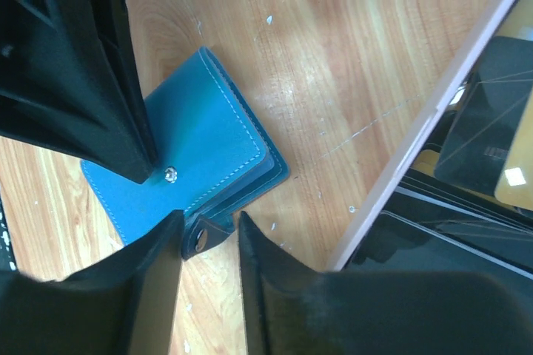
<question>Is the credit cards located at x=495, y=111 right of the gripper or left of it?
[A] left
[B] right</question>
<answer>B</answer>
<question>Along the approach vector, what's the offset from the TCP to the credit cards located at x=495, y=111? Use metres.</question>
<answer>0.007 m.</answer>
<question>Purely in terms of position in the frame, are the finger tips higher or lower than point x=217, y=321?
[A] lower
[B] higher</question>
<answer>B</answer>
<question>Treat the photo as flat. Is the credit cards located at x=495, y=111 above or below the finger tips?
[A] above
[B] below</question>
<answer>A</answer>
